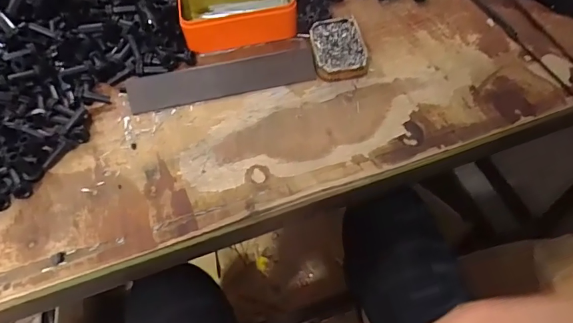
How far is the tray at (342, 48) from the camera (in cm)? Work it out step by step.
Opposite edges: (333, 18), (346, 79)
Physical span: about 7.6 cm
Span in pixels = sqrt((346 - 333)^2 + (79 - 18)^2) = 62 px
Focal length: about 420 px
Distance from the camera = focal length * physical span / span in pixels = 420 * 7.6 / 62 = 51.5 cm
